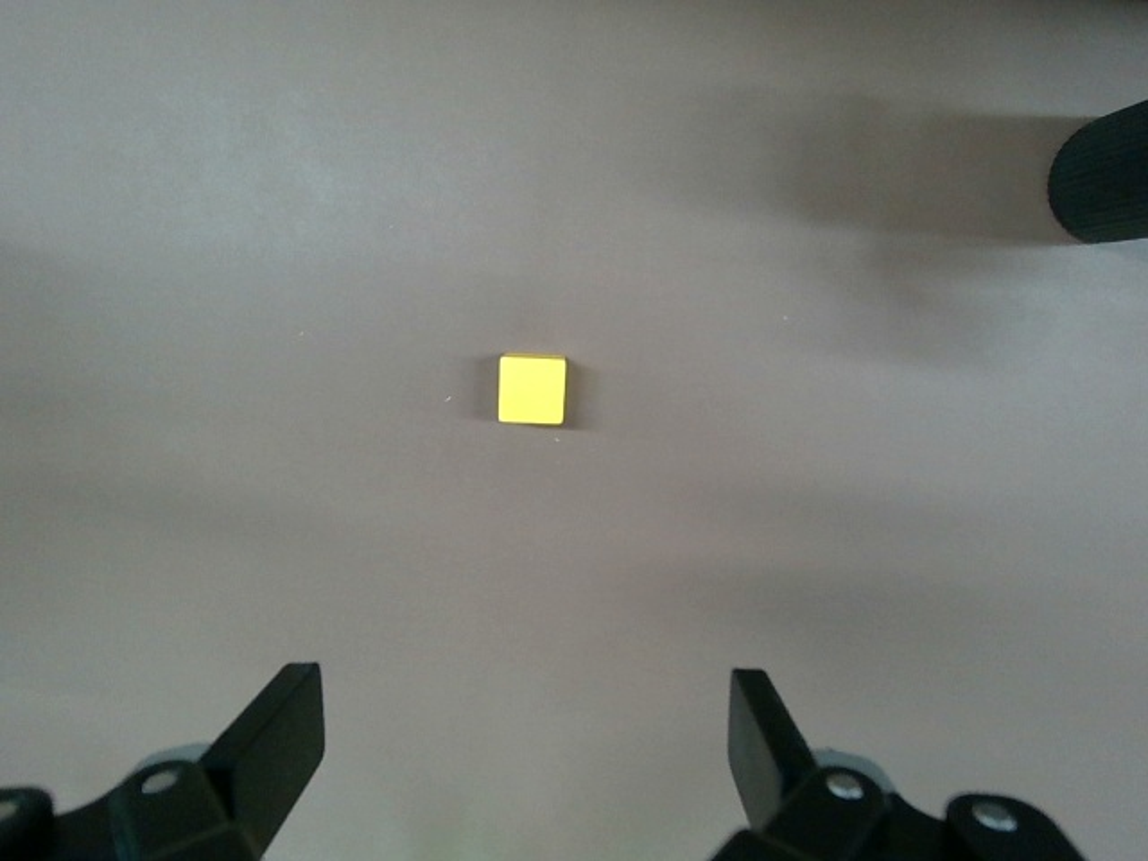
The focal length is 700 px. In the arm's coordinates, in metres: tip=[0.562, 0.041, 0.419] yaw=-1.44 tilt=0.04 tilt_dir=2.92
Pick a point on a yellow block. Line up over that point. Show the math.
Yellow block: pixel (531, 381)
Going straight down, the gripper lands at: (567, 427)
Gap right in the picture ≈ -0.025 m
Gap up in the picture ≈ 0.044 m
Picture right, in the arm's axes = (cos(yaw), sin(yaw)) = (cos(-1.44), sin(-1.44)) = (0.130, -0.991)
Picture up, in the arm's axes = (-sin(yaw), cos(yaw)) = (0.991, 0.130)
Move = gap right * picture right + gap up * picture up = -0.025 * (0.130, -0.991) + 0.044 * (0.991, 0.130) = (0.040, 0.030) m
New position = tip + move = (0.562, 0.041) + (0.040, 0.030) = (0.602, 0.071) m
Distance to move = sqrt(0.040^2 + 0.030^2) = 0.050 m
Lined up before moving (within 0.02 m)? 0.050 >= 0.02, so no
